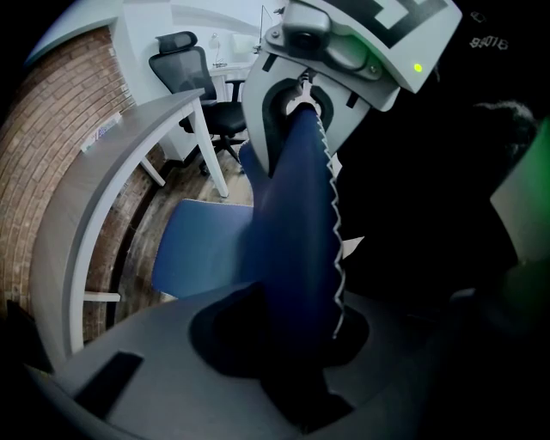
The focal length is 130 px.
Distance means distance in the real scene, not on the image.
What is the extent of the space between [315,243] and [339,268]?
19 millimetres

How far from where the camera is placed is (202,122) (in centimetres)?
46.3

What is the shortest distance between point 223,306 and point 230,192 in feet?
3.419

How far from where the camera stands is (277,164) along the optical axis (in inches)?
4.63

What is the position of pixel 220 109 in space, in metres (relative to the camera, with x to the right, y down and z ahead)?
(-0.440, -0.872, 0.796)

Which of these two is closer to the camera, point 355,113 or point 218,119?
point 355,113

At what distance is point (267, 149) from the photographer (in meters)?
0.110

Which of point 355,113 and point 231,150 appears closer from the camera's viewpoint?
point 355,113

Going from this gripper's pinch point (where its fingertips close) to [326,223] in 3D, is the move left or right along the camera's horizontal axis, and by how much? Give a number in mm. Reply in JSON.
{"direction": "right", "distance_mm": 21}

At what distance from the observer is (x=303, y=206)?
0.277 feet

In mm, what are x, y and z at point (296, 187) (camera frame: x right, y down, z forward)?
(16, -24, 97)

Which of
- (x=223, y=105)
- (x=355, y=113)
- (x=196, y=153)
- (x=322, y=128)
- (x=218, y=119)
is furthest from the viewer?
(x=196, y=153)

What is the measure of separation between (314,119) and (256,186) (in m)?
0.097

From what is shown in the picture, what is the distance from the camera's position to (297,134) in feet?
0.290

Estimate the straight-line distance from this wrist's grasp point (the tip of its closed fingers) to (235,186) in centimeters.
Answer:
104.1

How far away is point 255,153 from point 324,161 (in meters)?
0.065

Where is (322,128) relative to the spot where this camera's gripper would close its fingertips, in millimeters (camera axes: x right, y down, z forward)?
(34, -135, -12)

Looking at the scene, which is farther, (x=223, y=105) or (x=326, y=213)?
(x=223, y=105)

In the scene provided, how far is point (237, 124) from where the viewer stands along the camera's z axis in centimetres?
71.0

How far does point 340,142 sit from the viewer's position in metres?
0.093

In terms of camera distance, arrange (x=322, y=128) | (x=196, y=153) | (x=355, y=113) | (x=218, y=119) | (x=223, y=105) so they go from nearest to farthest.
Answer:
(x=355, y=113), (x=322, y=128), (x=218, y=119), (x=223, y=105), (x=196, y=153)

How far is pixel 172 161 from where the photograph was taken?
40.11 inches

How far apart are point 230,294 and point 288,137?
0.135 meters

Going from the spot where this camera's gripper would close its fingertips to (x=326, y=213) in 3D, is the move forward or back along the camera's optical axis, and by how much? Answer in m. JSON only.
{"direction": "back", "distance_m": 0.036}

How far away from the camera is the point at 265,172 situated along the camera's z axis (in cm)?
14.4

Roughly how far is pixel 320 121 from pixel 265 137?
5.0 cm

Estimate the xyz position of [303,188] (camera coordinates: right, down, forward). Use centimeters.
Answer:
(2.0, -2.2, 9.1)
